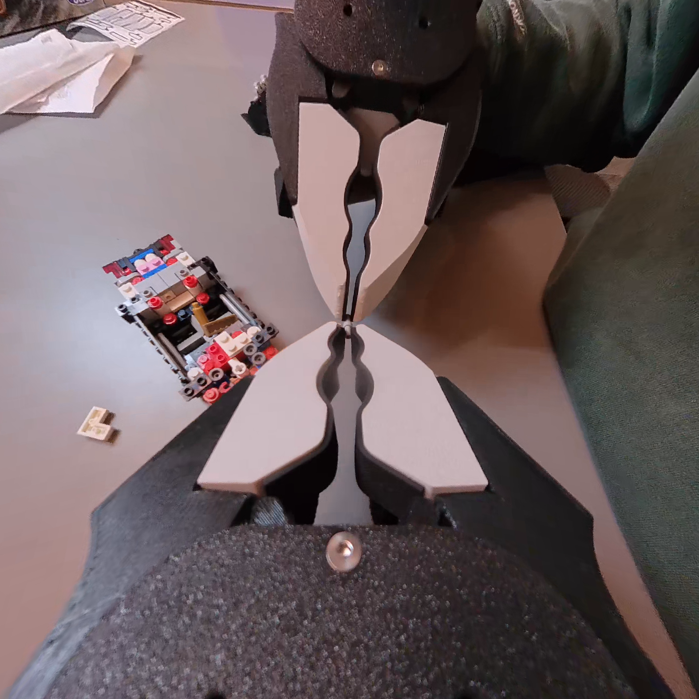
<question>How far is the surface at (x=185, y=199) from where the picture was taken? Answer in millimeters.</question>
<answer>257</answer>
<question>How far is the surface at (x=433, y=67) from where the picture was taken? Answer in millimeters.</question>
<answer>119</answer>
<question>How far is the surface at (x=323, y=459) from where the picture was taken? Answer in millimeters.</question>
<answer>70</answer>
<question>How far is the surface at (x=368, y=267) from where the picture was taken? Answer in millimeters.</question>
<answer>135</answer>
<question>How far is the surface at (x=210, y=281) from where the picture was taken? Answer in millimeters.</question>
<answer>197</answer>
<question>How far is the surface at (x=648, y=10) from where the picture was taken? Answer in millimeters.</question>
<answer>205</answer>
